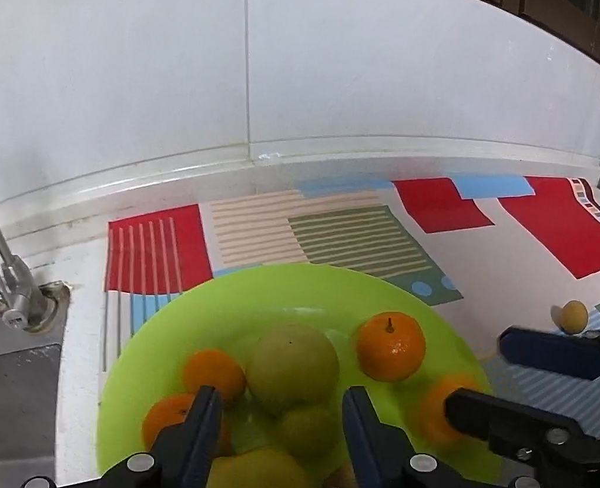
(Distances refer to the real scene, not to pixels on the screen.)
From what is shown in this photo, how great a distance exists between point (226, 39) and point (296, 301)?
0.745 ft

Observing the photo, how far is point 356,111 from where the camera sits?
0.355 m

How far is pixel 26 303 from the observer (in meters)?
0.216

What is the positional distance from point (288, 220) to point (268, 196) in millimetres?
37

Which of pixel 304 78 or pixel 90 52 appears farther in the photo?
pixel 304 78

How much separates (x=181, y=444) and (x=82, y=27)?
1.009 ft

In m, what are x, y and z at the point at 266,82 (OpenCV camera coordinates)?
(-0.028, -0.149, 0.308)

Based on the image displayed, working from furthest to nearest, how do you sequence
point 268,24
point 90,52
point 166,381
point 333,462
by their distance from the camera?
point 268,24
point 90,52
point 166,381
point 333,462

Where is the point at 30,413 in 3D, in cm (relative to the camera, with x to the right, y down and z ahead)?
(-26.7, 15.6, 25.3)

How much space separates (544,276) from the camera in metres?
0.302

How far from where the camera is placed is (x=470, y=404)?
0.368 feet

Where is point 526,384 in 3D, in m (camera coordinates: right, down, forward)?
(0.160, 0.090, 0.201)

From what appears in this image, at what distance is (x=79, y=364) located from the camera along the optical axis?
0.198 m

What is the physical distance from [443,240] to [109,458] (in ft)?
1.058

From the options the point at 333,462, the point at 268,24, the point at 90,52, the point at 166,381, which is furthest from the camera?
the point at 268,24

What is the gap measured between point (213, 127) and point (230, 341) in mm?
202

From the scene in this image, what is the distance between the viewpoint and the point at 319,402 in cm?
16.5

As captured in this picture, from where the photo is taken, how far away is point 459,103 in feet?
1.262

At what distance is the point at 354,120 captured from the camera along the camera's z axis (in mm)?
362

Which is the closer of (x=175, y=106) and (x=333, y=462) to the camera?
(x=333, y=462)

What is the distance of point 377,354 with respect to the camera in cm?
18.3

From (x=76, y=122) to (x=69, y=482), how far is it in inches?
11.01

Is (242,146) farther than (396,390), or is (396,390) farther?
(242,146)
